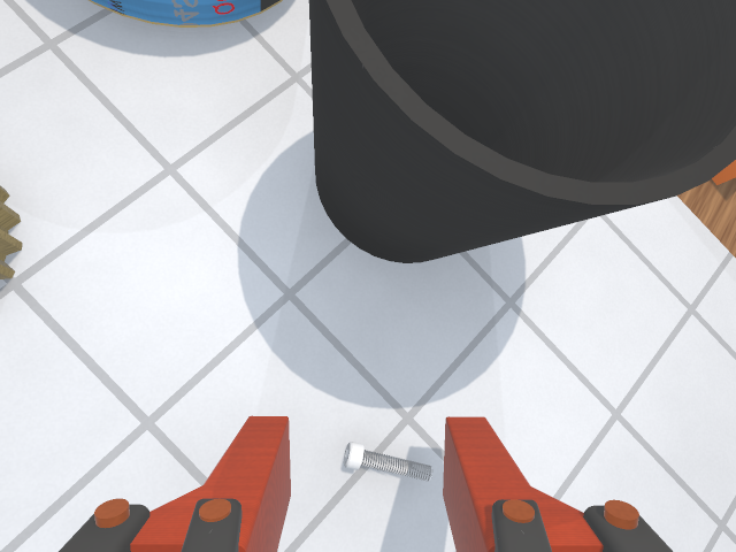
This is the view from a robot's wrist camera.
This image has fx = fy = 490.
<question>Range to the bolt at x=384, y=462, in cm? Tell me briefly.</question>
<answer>12.1cm, roughly.</answer>
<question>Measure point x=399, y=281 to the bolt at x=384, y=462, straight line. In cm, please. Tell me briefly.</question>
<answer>approx 4.7cm</answer>
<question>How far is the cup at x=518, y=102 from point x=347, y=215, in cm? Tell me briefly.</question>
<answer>5.4cm</answer>
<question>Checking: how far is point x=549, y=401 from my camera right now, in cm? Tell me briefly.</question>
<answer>About 13.9cm.</answer>
